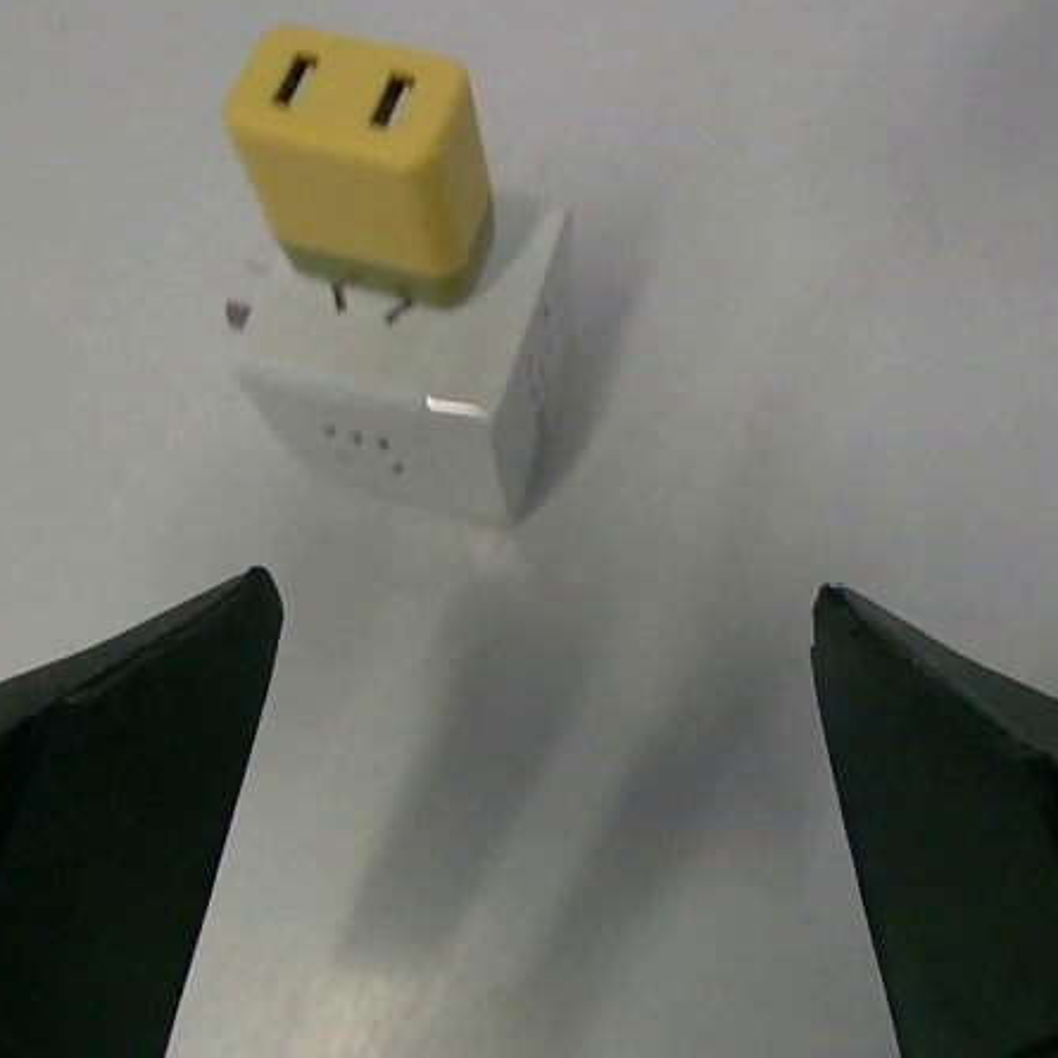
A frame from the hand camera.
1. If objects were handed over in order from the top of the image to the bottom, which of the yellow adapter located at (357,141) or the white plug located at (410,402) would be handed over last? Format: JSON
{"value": "the white plug"}
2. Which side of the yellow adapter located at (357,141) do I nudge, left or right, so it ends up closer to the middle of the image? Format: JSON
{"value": "left"}
